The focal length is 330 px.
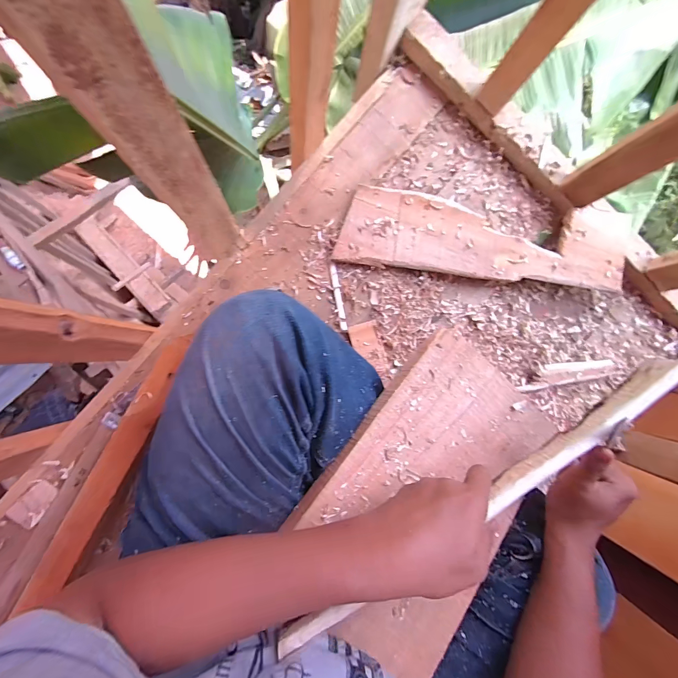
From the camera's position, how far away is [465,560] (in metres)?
0.232

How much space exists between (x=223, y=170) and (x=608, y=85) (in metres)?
1.239

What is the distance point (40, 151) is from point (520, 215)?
0.845 metres

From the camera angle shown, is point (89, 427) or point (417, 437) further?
point (89, 427)

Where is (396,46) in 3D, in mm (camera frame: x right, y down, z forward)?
(92, -466, 522)

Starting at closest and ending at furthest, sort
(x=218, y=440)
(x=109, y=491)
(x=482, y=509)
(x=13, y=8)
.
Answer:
(x=13, y=8) < (x=482, y=509) < (x=218, y=440) < (x=109, y=491)

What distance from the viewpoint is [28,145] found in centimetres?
55.2

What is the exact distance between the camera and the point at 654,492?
0.468 metres

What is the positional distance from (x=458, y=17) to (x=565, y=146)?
1.753ft

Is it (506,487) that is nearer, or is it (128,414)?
(506,487)

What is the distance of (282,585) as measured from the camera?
228 millimetres

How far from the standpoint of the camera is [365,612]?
1.008ft

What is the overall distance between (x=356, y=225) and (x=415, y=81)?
263mm

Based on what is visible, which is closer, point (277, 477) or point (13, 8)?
point (13, 8)

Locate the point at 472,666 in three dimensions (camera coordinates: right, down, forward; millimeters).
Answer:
(142, 347, 347)

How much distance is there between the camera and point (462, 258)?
515 mm

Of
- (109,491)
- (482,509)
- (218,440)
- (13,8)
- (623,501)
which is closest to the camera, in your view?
(13,8)

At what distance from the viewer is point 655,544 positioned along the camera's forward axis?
45.8 centimetres

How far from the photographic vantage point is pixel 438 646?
326 mm

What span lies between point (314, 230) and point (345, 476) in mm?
366

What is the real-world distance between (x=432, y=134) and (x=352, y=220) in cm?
20.6

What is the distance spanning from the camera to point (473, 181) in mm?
550

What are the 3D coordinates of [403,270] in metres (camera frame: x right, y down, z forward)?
(0.106, -0.112, 0.534)
